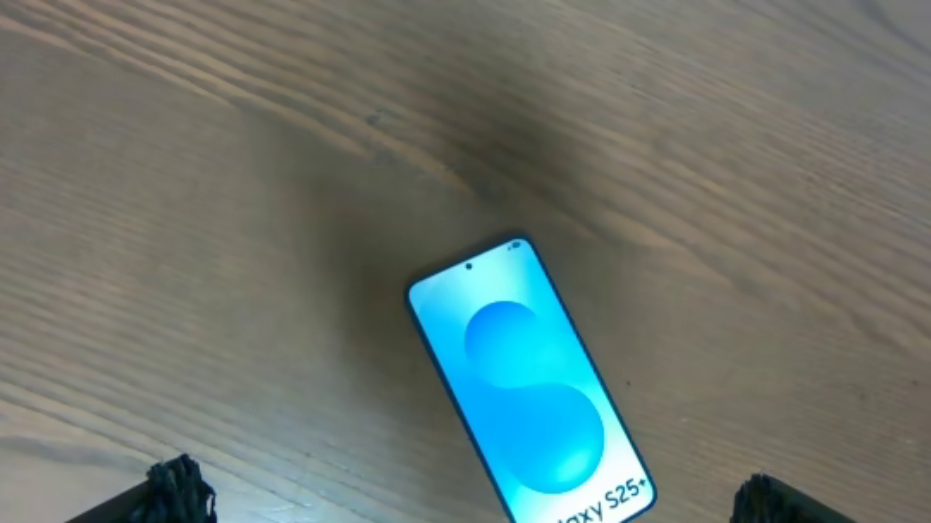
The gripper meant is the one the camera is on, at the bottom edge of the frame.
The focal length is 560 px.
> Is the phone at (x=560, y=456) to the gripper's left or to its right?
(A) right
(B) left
(A)
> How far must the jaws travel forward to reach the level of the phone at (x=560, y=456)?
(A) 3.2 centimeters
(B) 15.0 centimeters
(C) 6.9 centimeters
(B)
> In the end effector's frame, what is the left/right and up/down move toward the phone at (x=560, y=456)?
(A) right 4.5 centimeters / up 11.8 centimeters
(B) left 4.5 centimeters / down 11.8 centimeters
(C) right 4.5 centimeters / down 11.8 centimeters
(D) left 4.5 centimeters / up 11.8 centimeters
(C)
